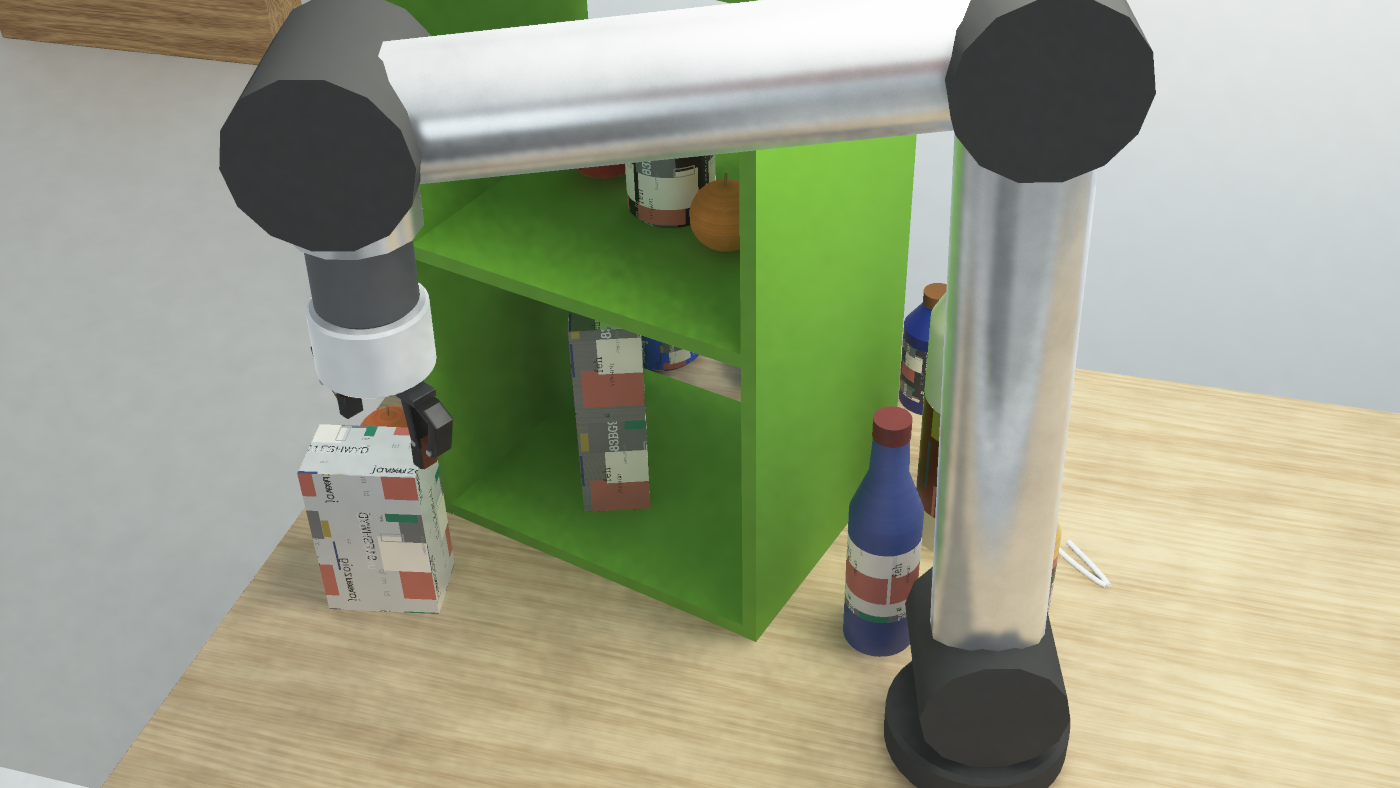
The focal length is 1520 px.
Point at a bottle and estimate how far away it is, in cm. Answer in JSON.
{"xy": [883, 541], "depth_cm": 119.5}
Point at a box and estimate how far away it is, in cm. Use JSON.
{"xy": [609, 414], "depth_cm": 134.0}
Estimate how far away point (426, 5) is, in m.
1.178
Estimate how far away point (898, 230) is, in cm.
128.9
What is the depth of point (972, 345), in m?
0.936
